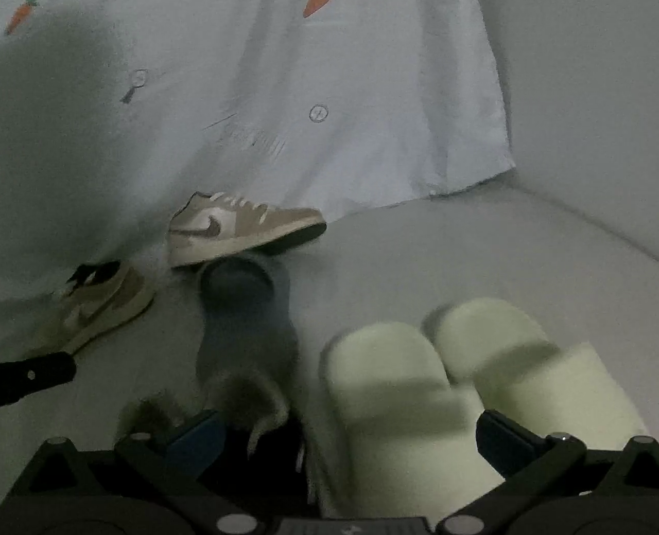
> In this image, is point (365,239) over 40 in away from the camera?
no
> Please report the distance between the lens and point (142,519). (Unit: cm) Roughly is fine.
5 cm
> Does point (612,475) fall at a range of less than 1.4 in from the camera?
no
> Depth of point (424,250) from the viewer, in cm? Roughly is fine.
53 cm
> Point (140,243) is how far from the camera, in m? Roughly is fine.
0.58 m
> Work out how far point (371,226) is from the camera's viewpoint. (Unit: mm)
623 mm
